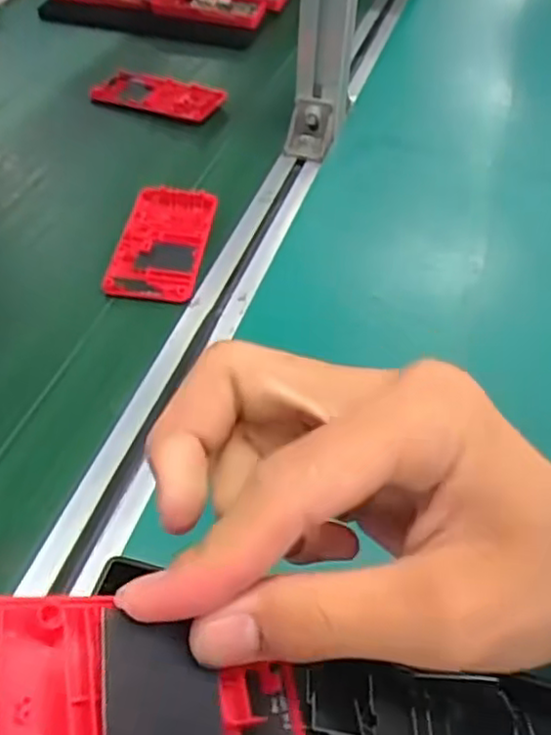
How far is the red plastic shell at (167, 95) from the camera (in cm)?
65.8
